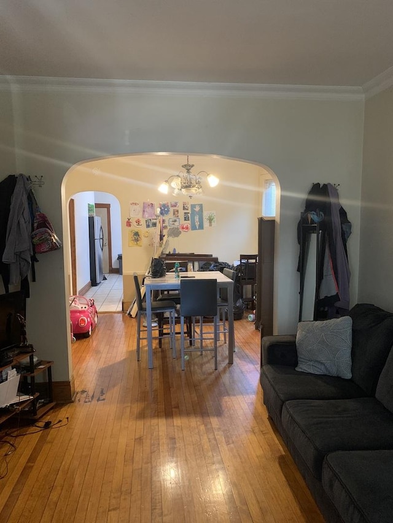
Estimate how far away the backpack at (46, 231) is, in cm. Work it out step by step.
Edges: (38, 211), (49, 252)
True size ≈ 33.9 cm
Apparent size = sqrt((49 - 38)^2 + (252 - 211)^2) = 42 px
Focal length ≈ 360 px
Depth = focal length * true size / apparent size = 360 * 33.9 / 42 = 290.6 cm
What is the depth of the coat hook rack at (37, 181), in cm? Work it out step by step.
Edges: (29, 181), (44, 181)
True size ≈ 13.0 cm
Apparent size = 44 - 29 = 15 px
Depth = focal length * true size / apparent size = 360 * 13.0 / 15 = 312.0 cm
